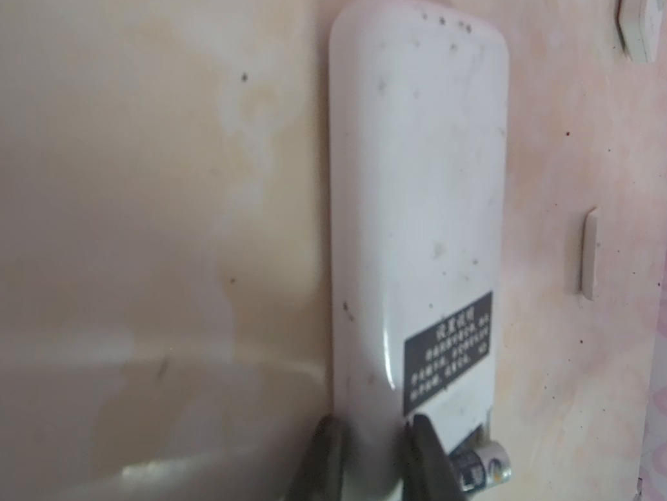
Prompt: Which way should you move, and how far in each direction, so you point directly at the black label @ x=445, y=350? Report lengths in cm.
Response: right 1.8 cm; up 1.3 cm

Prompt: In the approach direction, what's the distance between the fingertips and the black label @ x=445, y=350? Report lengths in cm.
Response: 1.2 cm

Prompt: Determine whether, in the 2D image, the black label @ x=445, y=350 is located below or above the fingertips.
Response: above

